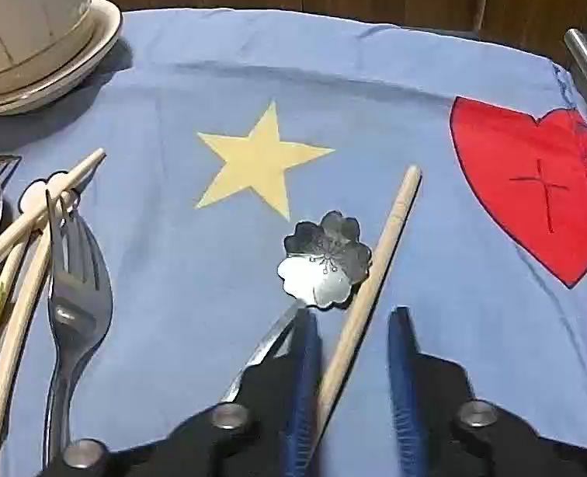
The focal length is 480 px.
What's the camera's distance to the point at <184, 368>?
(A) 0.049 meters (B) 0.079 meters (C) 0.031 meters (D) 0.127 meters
D
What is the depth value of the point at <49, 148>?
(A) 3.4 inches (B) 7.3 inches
B
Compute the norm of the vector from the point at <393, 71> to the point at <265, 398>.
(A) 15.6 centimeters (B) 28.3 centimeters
A
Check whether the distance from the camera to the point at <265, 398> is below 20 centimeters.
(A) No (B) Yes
B
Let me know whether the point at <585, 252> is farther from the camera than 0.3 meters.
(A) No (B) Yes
A
